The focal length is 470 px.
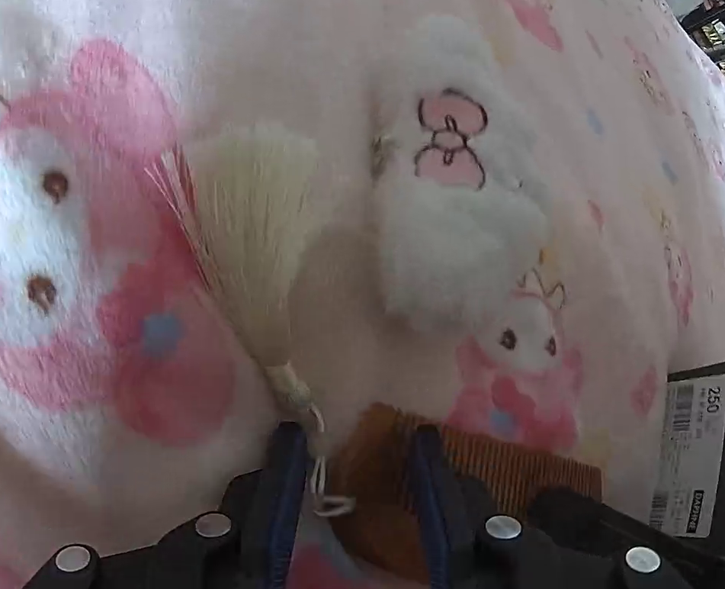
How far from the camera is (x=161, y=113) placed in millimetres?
92

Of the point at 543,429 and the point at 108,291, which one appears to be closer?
the point at 108,291

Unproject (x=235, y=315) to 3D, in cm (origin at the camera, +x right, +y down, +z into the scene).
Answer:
(-2.7, 0.4, 9.7)

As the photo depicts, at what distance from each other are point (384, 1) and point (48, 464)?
0.168m

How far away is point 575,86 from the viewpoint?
0.224 m

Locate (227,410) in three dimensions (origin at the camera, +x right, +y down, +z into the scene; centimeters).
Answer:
(-2.8, 2.4, 9.2)

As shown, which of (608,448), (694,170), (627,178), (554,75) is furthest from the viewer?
(694,170)

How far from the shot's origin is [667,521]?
0.201 metres

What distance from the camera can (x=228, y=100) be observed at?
0.101 meters

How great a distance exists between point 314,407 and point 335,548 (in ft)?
0.116

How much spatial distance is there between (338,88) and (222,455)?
0.318ft

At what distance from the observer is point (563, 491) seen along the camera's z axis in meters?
0.129

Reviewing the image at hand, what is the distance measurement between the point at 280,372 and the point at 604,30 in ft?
1.259

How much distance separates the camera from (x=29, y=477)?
66 millimetres

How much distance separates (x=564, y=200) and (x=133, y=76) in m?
0.166

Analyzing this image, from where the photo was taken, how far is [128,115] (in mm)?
87

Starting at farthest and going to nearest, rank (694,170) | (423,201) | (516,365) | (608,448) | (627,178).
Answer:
(694,170) → (627,178) → (608,448) → (516,365) → (423,201)

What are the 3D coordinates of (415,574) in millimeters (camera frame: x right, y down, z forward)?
(14, 73, 107)

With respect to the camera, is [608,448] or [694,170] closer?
[608,448]

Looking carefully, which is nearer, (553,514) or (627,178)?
(553,514)

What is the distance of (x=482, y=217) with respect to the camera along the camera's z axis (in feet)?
0.377

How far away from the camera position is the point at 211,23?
3.97 inches

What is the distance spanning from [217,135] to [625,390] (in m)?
0.196
